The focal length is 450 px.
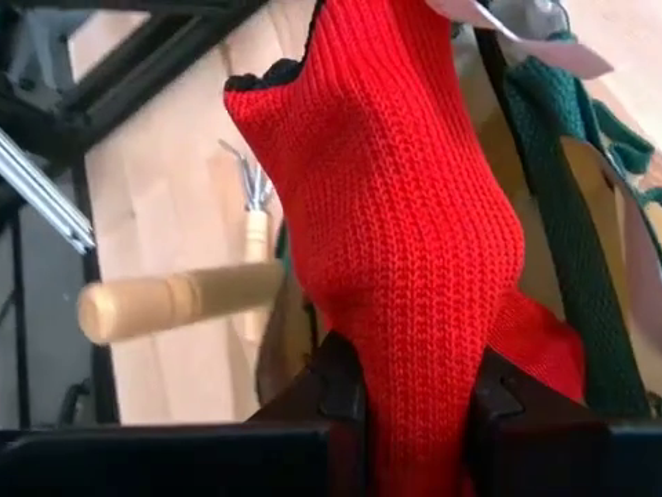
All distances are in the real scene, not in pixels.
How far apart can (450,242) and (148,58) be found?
454 millimetres

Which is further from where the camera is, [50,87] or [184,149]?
[50,87]

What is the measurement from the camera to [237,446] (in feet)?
0.114

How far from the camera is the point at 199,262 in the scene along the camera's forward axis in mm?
356

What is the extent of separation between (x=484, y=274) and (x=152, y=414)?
1.099 ft

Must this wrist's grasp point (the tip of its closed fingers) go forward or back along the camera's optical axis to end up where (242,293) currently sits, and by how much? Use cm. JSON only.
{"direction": "forward", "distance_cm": 4.5}

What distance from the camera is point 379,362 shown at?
0.071 m

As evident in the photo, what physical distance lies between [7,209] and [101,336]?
0.497 meters

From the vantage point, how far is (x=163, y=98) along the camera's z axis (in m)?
0.434

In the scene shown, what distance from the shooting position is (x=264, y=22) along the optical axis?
390mm

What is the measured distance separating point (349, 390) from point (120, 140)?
0.457 m

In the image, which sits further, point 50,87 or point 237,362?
point 50,87

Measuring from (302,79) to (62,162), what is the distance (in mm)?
469

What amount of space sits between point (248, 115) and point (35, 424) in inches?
83.76

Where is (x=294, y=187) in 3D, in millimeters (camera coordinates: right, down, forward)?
(-7, -13, 95)

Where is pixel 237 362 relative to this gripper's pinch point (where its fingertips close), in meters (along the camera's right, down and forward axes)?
(-0.081, 0.060, 0.206)

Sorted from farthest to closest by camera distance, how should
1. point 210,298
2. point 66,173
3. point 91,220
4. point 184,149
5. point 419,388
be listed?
point 66,173
point 91,220
point 184,149
point 210,298
point 419,388

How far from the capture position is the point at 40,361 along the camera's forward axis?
1853 millimetres

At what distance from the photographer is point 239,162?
1.190 ft

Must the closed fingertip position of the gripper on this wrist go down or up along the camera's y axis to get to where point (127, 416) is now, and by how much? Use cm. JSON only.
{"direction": "down", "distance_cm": 11.1}

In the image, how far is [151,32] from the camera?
1.440ft

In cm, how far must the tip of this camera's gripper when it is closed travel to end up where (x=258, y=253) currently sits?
21.7

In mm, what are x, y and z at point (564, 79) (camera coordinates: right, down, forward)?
(57, -41, 105)

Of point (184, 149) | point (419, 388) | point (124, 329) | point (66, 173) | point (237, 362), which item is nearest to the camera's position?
point (419, 388)

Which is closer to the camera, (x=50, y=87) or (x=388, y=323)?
(x=388, y=323)

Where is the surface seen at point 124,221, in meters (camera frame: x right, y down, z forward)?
(-0.186, -0.024, 0.416)

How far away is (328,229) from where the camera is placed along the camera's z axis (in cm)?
8.3
